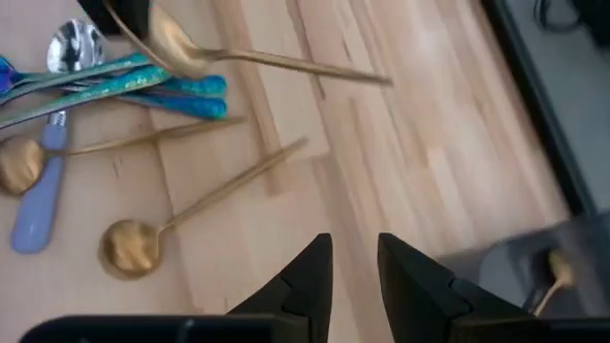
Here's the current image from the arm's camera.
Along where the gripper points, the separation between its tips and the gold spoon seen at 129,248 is 9.9 centimetres.
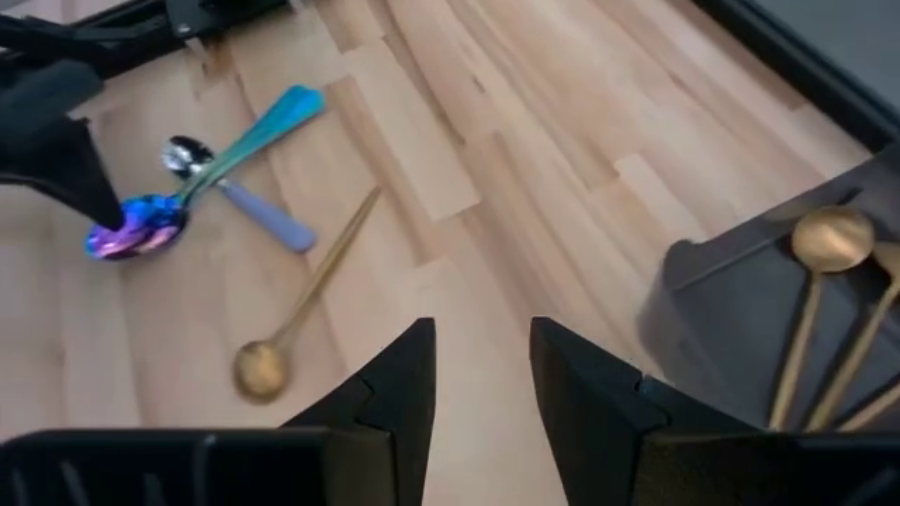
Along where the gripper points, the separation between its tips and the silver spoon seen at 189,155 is 28.0 centimetres.
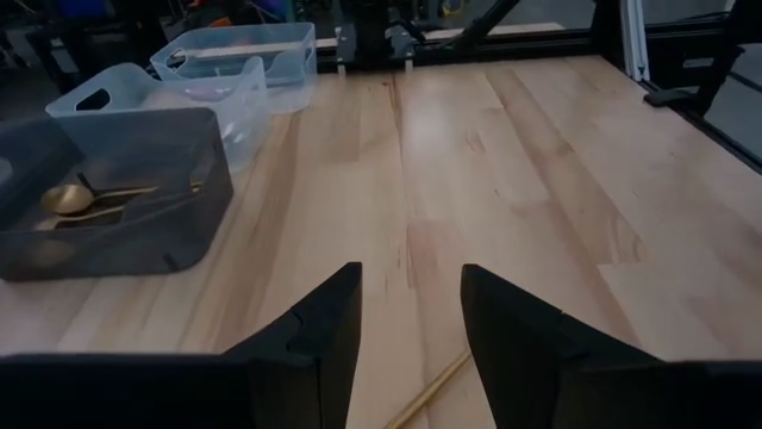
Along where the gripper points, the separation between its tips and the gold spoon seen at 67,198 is 25.7 centimetres.
